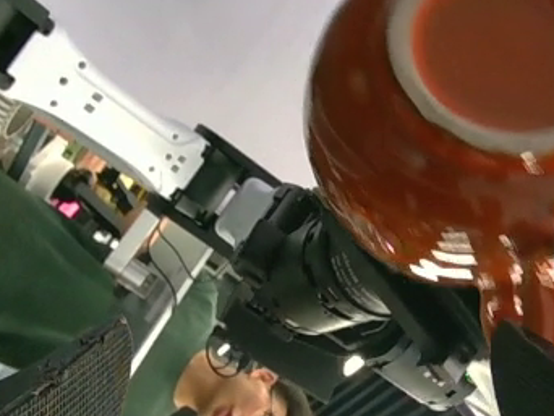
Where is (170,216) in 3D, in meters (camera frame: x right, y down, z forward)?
(-0.096, 0.008, 0.589)

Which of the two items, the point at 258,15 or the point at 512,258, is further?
the point at 258,15

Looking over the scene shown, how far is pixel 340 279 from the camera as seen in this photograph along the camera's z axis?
27.4 centimetres

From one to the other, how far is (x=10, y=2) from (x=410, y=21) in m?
0.359

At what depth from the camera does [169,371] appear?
1.308 meters

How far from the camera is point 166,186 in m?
0.562

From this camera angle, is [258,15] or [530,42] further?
[258,15]

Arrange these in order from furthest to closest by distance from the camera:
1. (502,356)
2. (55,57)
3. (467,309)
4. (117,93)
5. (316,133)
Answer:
1. (117,93)
2. (55,57)
3. (467,309)
4. (316,133)
5. (502,356)

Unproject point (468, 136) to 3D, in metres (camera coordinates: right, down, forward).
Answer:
(0.039, -0.014, 0.126)

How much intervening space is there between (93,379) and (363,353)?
23.1 centimetres

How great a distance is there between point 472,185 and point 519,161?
0.034 ft

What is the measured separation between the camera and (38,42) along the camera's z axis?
44.3 cm

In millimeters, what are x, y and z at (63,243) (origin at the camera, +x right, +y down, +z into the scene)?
(-408, 70, 1252)

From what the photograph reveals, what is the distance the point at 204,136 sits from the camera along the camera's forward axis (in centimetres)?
59.0

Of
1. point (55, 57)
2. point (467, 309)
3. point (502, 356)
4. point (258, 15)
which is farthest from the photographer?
point (258, 15)

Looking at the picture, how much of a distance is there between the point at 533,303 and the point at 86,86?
0.409 meters

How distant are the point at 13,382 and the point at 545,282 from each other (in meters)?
0.105

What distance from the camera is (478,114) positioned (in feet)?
0.423

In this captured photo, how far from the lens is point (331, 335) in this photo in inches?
13.62

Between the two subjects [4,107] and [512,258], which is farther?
[4,107]

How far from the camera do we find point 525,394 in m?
0.109

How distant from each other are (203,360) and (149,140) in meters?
0.862

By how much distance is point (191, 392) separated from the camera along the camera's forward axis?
132.7 centimetres
